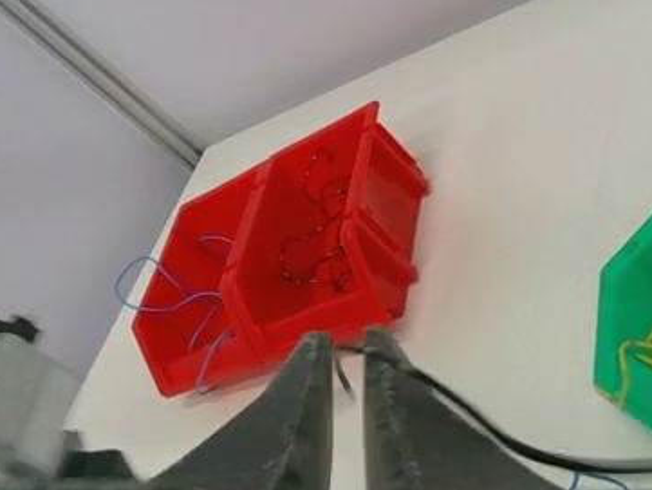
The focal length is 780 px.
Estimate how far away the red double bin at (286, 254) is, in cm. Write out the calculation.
Actual size ≈ 27.1 cm
Edge pixels: (138, 339), (428, 187)
Apparent size = √((428 − 138)² + (339 − 187)²) = 327 px
Depth = focal length × actual size / apparent size = 780 × 27.1 / 327 = 64.6 cm
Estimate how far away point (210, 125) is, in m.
1.01
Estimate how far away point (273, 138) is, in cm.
91.0
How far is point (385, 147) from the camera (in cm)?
58.0
